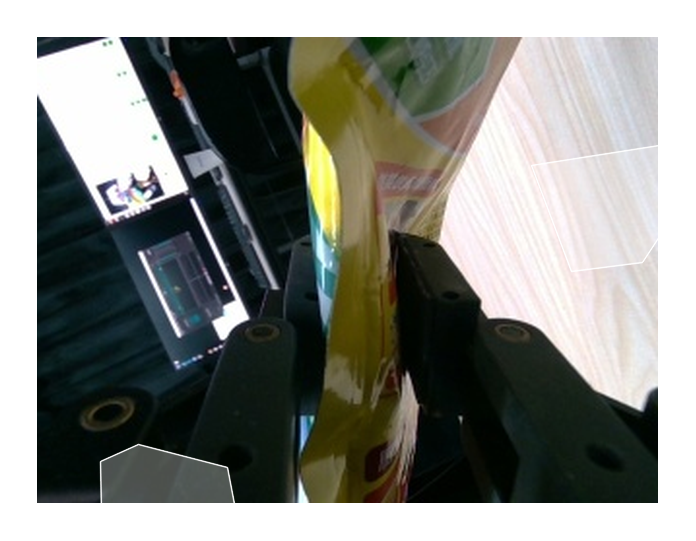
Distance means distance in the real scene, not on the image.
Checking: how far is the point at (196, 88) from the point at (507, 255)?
approximately 116 centimeters
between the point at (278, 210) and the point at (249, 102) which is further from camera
the point at (278, 210)
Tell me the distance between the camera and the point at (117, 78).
approximately 160 centimeters
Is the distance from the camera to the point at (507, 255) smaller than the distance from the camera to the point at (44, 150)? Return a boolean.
true
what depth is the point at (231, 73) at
approximately 127 centimeters
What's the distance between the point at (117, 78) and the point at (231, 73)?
approximately 65 centimeters
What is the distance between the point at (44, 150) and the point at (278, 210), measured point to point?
approximately 124 centimeters
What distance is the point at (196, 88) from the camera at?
approximately 122 centimeters
